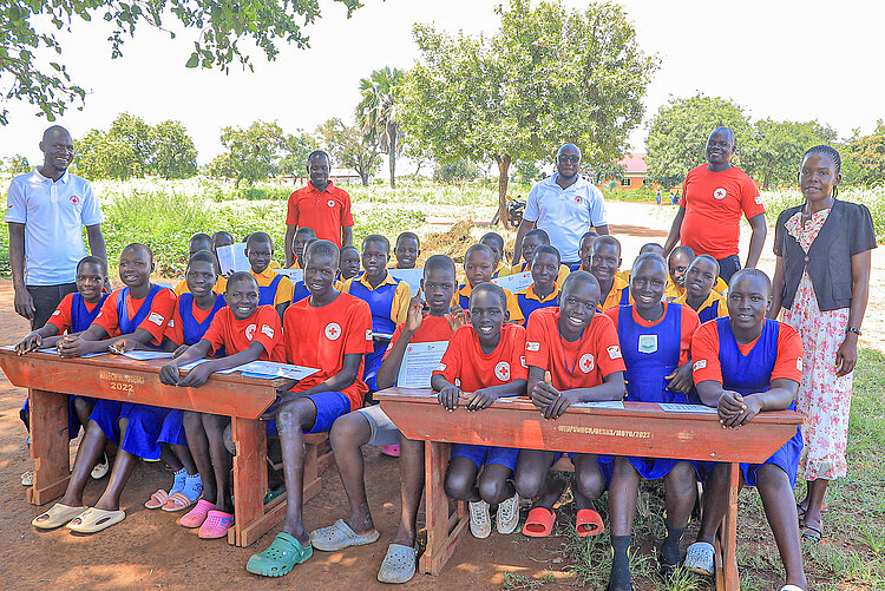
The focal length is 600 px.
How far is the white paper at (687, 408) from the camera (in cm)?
262.9
